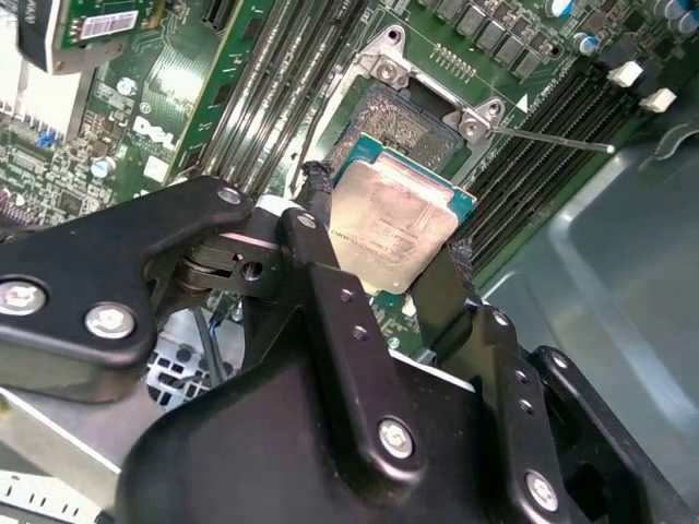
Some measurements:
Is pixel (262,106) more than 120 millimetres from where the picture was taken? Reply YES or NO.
YES
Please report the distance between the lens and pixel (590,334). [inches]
6.8 inches
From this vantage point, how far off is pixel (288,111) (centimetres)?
20.0 centimetres
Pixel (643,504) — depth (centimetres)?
7.9 centimetres
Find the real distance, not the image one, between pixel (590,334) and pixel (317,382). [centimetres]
14.5 centimetres
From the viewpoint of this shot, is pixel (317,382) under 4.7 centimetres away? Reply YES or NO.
NO
